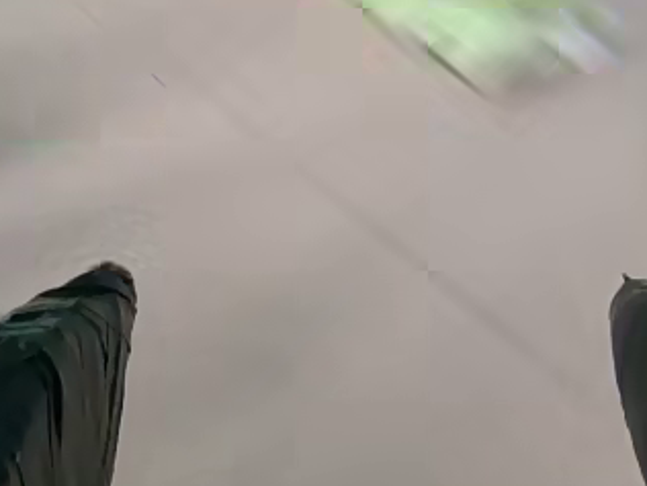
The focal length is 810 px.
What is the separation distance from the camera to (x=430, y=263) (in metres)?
0.330

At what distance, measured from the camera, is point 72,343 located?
75mm

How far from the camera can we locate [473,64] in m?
0.436

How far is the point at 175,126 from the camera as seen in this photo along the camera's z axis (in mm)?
363

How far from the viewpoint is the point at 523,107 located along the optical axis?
17.27 inches

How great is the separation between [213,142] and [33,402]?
0.992 feet

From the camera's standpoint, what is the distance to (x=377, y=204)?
0.354 metres

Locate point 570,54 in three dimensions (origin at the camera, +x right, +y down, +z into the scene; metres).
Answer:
(0.140, -0.107, 0.460)

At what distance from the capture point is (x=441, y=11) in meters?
0.452

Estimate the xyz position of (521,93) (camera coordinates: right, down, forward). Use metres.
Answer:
(0.108, -0.082, 0.445)

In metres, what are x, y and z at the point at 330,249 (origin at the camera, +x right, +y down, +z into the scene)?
(0.003, 0.003, 0.324)

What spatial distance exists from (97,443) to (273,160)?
282 mm

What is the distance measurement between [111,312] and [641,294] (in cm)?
6.2

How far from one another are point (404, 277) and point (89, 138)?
0.484ft

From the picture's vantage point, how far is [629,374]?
0.098 m

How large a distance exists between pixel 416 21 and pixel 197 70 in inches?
5.26

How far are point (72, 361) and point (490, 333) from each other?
248mm

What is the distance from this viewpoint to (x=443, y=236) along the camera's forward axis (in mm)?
345
